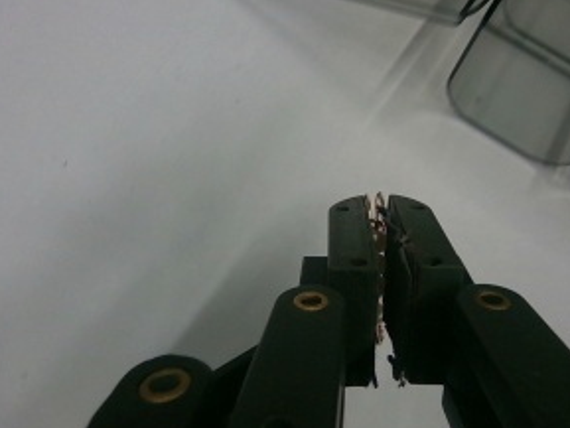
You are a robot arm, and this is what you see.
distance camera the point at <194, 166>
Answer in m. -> 0.163
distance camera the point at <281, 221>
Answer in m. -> 0.156
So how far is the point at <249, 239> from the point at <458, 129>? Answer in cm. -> 9.7
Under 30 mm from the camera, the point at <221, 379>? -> No.
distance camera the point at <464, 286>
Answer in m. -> 0.072
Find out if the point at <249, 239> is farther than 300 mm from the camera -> No.
